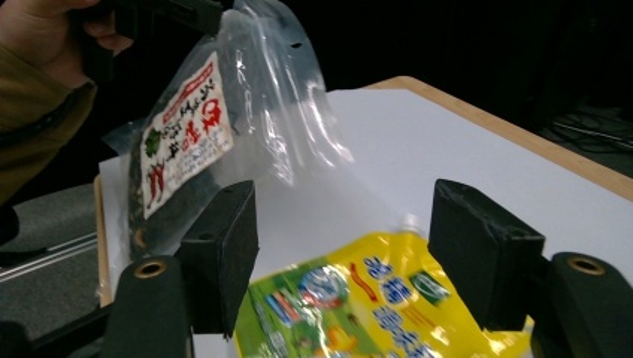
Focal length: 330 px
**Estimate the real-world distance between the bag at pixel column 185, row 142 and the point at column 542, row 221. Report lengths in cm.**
Around 36.4 cm.

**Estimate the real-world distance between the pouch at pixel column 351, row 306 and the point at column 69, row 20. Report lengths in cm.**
Around 33.7 cm.

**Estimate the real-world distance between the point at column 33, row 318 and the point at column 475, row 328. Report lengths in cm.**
Around 130.7 cm.

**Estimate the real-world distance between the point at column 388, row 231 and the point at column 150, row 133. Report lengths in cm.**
Around 27.0 cm.

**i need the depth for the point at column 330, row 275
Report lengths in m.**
Around 0.282 m.

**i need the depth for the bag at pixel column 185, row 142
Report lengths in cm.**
Around 29.1 cm.

